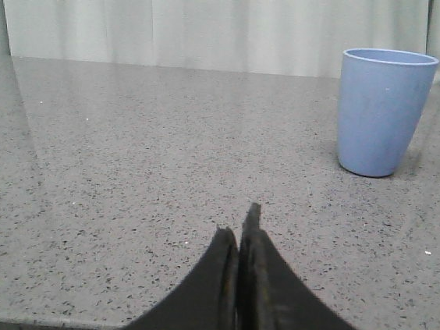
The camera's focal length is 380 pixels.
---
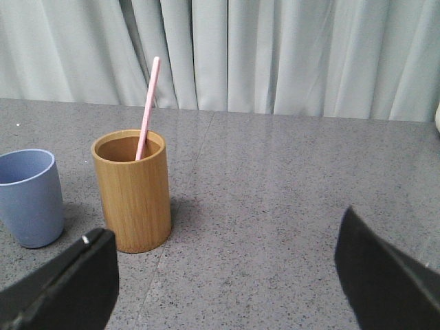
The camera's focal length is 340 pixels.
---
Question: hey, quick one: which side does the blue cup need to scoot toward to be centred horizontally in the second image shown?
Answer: right

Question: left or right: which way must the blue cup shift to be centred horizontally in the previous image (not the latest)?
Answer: left

